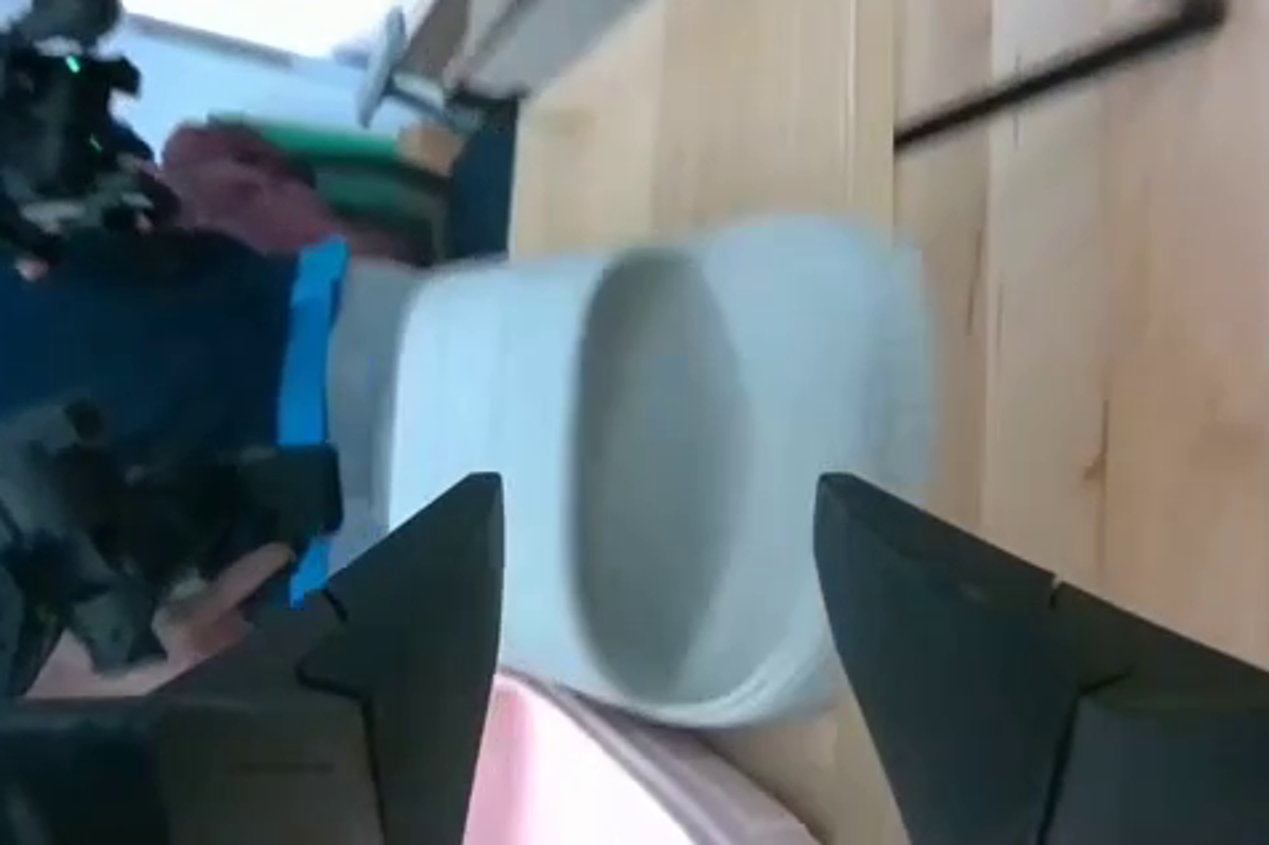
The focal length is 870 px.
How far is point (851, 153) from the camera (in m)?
0.181
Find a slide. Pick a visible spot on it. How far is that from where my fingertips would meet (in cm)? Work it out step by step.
Where the fingertips would meet: at (683, 507), depth ≈ 10.9 cm
Slide: at (667, 486), depth ≈ 17.9 cm
Ahead = object depth - fingertip depth = 17.9 - 10.9 = 7.0 cm
Right of the fingertips ≈ 0.4 cm
Down from the fingertips ≈ 0.8 cm
Distance = √(ahead² + right² + down²) = √(7.0² + 0.4² + 0.8²) = 7.1 cm
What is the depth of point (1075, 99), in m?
0.298
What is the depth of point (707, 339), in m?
0.184
